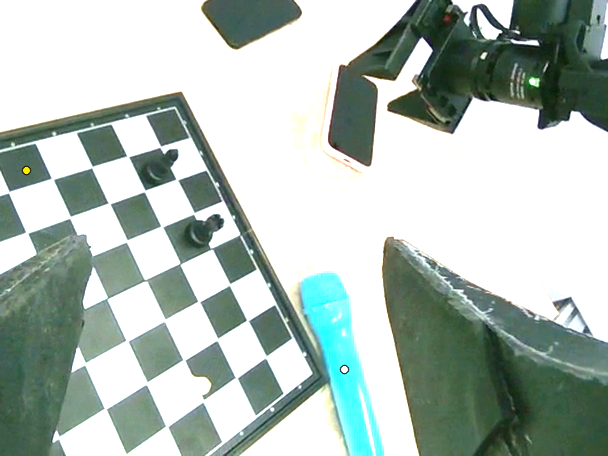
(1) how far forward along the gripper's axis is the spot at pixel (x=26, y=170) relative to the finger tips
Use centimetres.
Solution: approx. 20 centimeters
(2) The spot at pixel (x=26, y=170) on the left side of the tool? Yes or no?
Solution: yes
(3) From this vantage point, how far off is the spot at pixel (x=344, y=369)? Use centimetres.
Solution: approx. 50 centimeters
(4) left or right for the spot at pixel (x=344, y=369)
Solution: right
